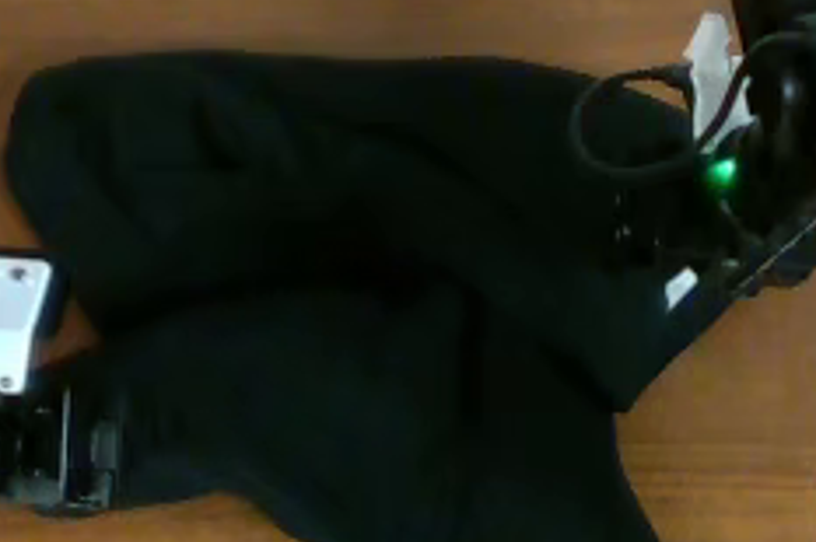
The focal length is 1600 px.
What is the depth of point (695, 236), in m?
0.837
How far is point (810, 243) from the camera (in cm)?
86.1
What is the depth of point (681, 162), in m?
0.845
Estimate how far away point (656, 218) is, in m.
0.833
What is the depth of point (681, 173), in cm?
84.3
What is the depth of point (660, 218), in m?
0.832
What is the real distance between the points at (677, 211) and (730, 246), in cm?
3.4
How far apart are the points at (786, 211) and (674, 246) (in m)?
0.060
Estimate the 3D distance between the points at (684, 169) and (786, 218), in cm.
6.8
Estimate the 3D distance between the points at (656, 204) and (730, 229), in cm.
4.0
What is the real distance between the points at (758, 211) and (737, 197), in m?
0.013
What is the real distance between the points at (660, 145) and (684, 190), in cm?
2.7
